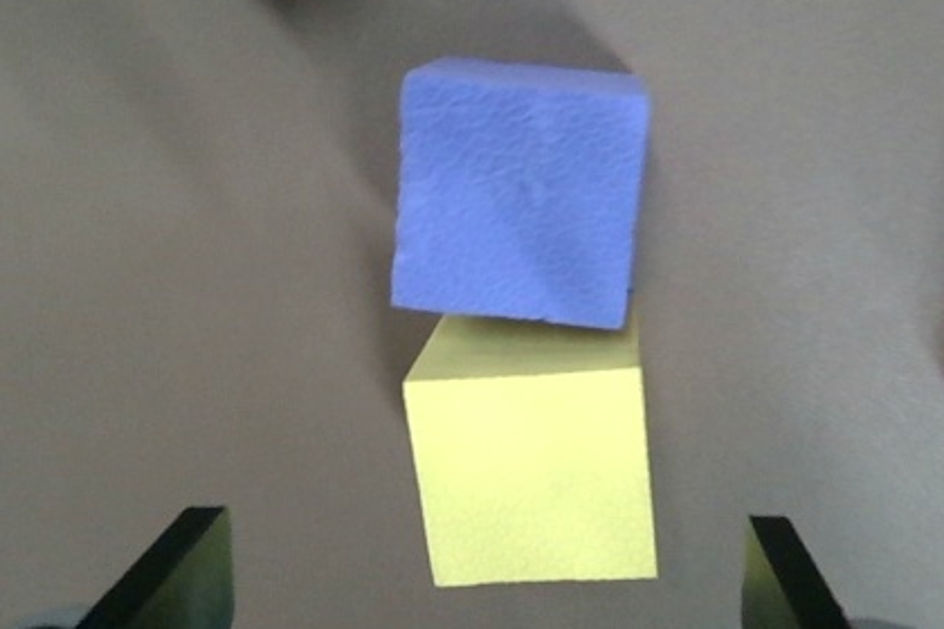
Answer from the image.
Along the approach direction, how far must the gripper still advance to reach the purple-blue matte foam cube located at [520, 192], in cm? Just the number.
5.1
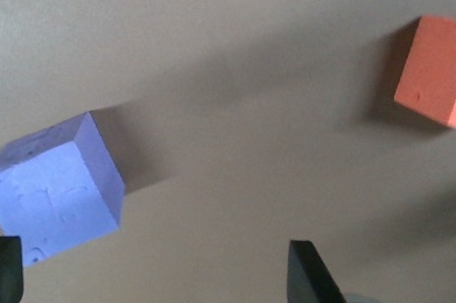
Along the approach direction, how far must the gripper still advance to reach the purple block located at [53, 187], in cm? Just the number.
8.8
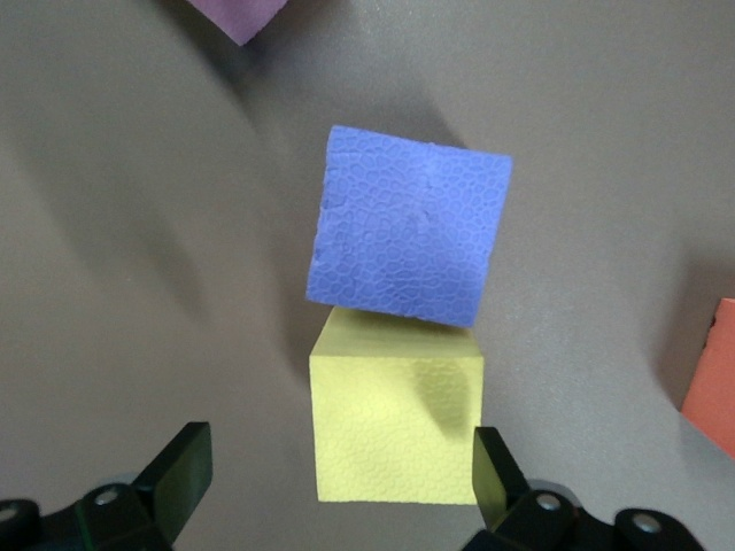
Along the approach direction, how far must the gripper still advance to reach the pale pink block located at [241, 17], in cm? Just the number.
1.8
